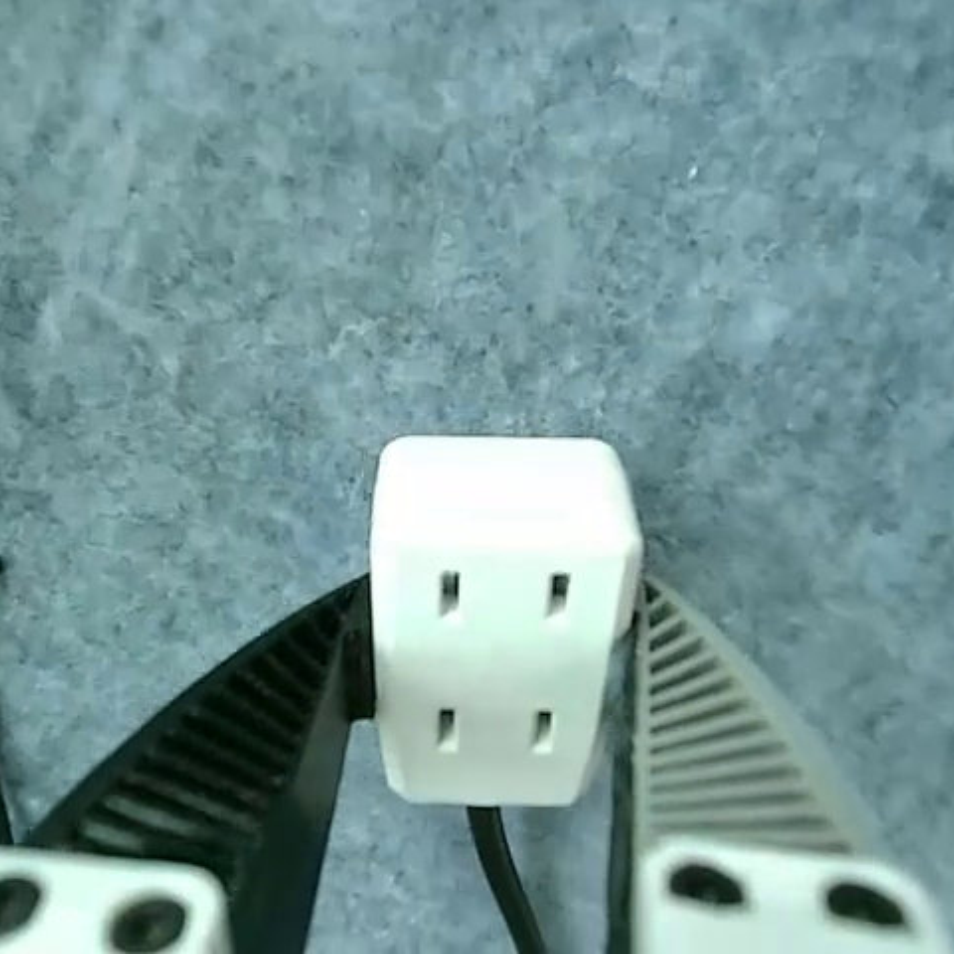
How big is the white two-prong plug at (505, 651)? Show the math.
True size ~ 5.2 cm
Opposite edges: (505, 438), (505, 803)
Size in the image = 803 - 438 = 365 px
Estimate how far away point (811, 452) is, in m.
0.126
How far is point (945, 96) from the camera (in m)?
0.110
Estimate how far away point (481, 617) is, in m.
0.112
